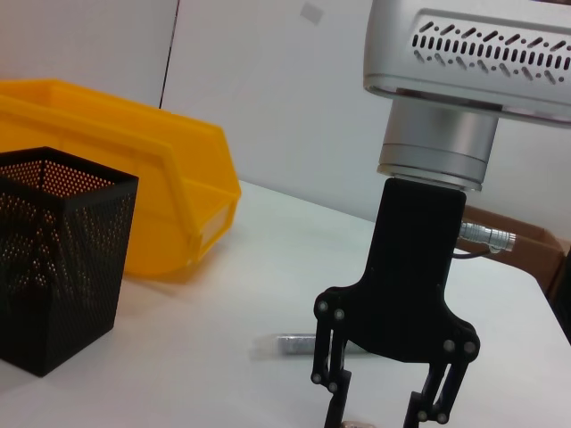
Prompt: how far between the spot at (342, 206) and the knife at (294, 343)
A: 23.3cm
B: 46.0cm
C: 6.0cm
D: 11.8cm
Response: B

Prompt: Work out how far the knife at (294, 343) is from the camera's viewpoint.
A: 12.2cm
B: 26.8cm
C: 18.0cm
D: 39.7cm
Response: D

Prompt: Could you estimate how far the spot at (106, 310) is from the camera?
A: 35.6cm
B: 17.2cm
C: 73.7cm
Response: A

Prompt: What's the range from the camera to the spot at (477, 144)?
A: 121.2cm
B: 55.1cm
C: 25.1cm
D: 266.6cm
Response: C

